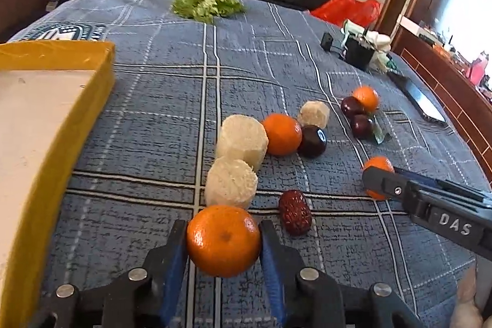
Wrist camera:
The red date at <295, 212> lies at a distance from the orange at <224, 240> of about 67 millimetres.
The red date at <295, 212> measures 20 millimetres across.
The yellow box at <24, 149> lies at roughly 148 millimetres from the camera.
